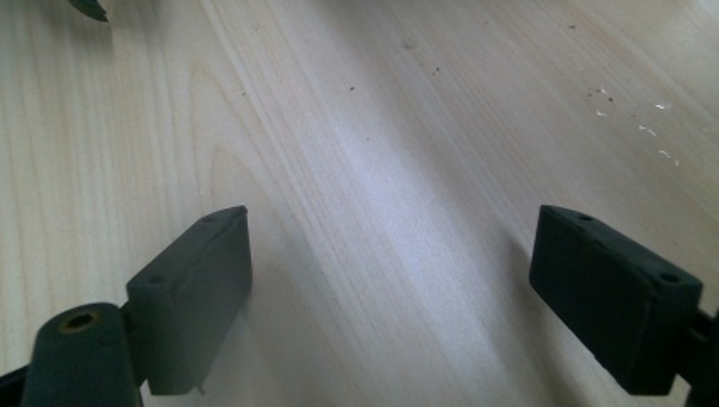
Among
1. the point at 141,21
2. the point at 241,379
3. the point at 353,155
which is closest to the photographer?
the point at 241,379

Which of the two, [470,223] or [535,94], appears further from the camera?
[535,94]

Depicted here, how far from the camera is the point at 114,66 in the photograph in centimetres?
14.1

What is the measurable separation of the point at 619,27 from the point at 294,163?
0.141 meters

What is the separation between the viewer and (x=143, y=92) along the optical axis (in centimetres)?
13.5

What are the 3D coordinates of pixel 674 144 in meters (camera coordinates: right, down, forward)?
(0.106, -0.020, 0.123)

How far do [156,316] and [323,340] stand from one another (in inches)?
1.90

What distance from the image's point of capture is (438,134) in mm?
126

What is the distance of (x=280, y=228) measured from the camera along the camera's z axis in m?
0.112

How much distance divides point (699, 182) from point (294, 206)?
0.425ft

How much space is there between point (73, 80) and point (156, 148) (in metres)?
0.050

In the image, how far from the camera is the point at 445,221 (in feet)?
0.368

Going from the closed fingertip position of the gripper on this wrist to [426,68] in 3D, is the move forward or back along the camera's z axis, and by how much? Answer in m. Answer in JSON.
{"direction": "forward", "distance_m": 0.027}

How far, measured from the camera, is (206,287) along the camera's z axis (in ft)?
0.236

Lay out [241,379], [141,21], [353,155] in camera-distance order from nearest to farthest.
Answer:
[241,379]
[353,155]
[141,21]

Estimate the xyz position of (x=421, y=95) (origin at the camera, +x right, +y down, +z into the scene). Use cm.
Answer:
(2.3, -3.9, 13.3)

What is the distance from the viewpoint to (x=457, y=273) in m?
0.106

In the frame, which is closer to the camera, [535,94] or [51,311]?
[51,311]

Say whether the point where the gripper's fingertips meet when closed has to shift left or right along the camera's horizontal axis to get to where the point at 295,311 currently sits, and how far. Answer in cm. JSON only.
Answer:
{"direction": "left", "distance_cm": 2.6}

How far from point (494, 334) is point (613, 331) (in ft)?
0.127

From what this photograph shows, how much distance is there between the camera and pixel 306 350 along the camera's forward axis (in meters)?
0.097

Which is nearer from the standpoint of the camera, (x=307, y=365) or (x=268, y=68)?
(x=307, y=365)

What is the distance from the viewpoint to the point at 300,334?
99mm

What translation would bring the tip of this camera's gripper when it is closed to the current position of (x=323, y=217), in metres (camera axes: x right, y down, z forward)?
(-0.020, -0.002, 0.001)

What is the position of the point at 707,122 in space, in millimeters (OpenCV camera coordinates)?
(121, -28, 127)

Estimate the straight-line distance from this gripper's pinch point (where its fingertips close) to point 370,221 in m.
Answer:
0.005
